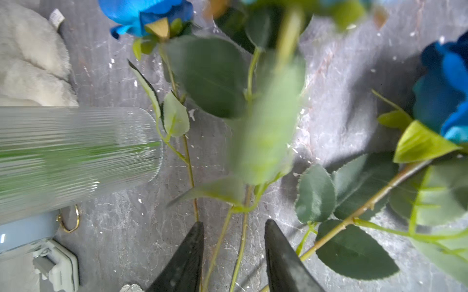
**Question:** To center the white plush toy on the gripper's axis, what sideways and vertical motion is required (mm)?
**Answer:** 264 left / 60 up

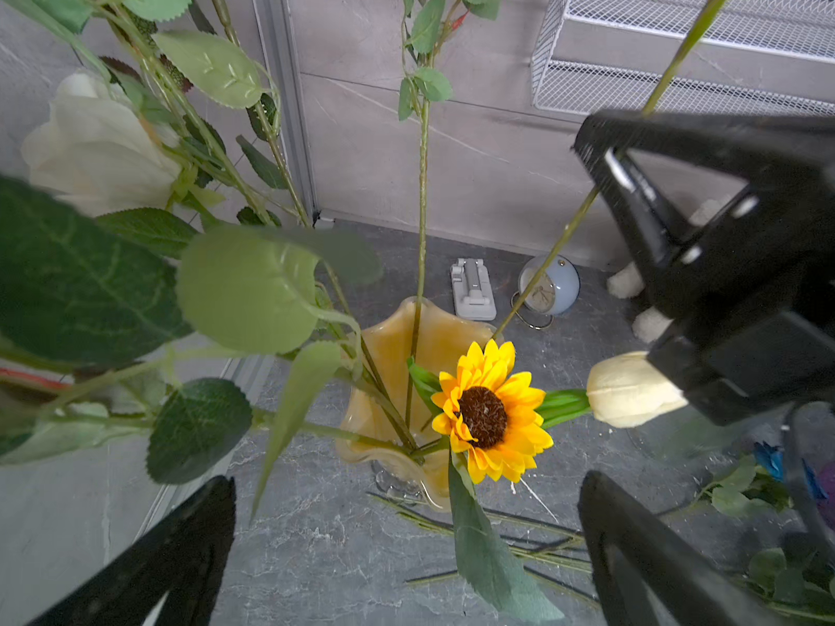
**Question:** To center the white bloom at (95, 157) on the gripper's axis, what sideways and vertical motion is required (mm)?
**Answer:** 139 left / 70 up

